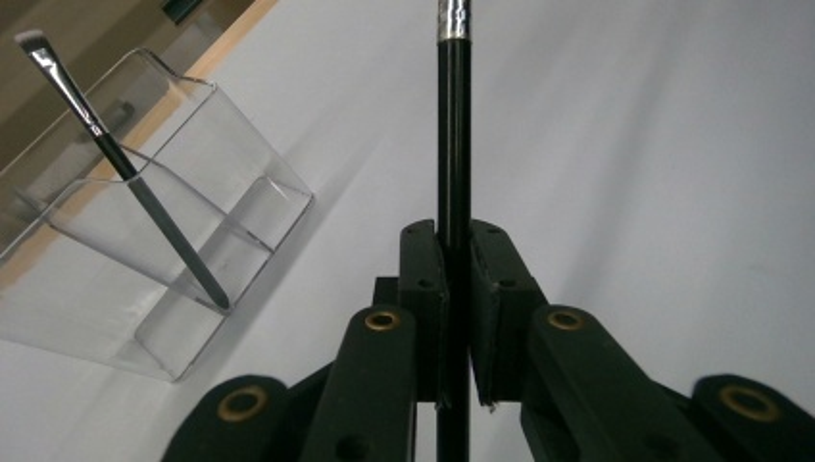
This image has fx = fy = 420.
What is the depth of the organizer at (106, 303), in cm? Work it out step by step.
Actual span ≈ 12.4 cm
Edges: (34, 345), (229, 103)
Span in pixels = sqrt((229 - 34)^2 + (345 - 103)^2) = 311 px
Depth = focal length * actual span / span in pixels = 420 * 12.4 / 311 = 16.7 cm
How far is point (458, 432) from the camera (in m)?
0.092
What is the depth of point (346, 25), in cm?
34.7
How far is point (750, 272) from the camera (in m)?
0.149
